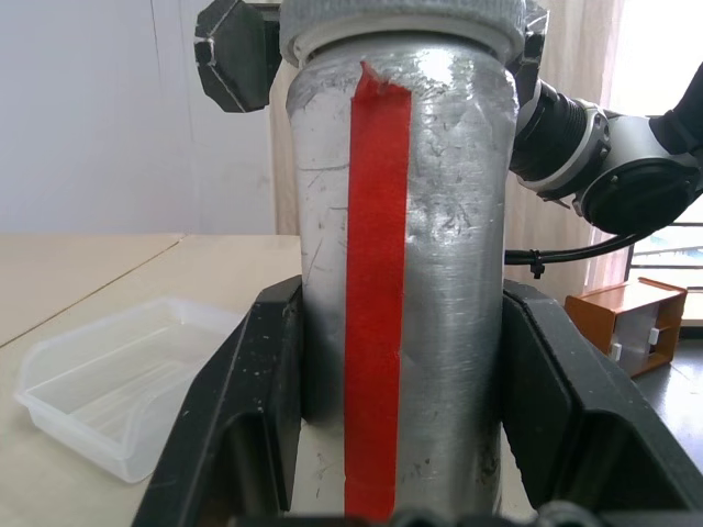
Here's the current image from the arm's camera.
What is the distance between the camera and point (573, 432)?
6.0 cm
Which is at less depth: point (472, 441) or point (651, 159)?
Point (472, 441)
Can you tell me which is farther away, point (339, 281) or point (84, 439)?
Point (84, 439)
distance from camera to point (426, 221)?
6.9 cm
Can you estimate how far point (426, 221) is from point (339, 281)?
1.8 cm
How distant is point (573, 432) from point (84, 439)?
19.6 cm
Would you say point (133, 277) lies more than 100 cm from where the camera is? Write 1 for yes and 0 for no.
0
